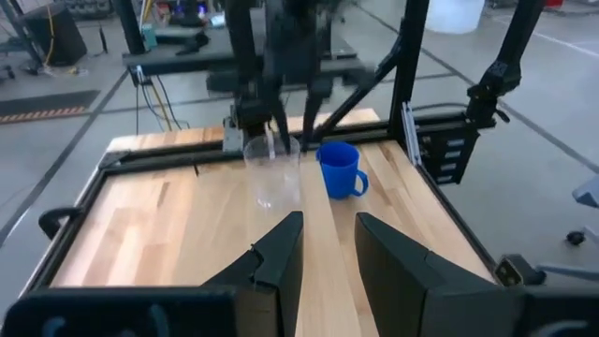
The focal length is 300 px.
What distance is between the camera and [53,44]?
3.39 m

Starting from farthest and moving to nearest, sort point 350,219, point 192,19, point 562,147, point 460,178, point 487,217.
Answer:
point 562,147, point 487,217, point 192,19, point 460,178, point 350,219

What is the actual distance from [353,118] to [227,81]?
61.3 centimetres

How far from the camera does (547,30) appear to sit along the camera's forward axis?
12.691 feet

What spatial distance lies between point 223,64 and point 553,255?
168.4cm

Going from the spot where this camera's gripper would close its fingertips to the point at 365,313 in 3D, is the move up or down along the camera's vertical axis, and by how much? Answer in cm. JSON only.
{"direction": "down", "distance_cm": 19.3}

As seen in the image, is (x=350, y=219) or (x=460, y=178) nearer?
(x=350, y=219)

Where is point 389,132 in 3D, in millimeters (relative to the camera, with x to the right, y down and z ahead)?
(234, -106, 809)

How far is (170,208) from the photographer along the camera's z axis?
2.121 feet

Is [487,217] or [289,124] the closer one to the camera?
[289,124]

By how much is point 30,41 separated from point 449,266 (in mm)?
4638

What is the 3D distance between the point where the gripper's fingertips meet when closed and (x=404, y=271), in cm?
4.6

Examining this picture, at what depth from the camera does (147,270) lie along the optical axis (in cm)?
52.7

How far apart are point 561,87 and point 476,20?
137.2 cm

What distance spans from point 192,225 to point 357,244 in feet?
1.14

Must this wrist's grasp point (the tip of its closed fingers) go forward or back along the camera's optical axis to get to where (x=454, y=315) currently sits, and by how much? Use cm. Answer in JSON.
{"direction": "back", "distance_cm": 6.1}

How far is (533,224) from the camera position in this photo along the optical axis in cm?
156.6

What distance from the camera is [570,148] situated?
2053 mm

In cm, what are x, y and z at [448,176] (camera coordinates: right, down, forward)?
(44.0, 1.3, 90.7)

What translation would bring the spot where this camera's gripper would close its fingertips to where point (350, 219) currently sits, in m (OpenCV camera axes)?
(0.086, 0.075, 0.492)

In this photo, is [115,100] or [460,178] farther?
[115,100]

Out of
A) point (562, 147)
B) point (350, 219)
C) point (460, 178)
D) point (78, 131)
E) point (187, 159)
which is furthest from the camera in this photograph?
point (78, 131)

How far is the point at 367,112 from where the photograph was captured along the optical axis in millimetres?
921

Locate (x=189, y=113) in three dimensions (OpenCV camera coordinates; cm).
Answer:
(-93.9, -48.7, 252.9)

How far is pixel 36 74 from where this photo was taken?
349.1 cm

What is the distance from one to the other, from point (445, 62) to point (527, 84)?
765mm

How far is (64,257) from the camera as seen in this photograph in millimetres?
554
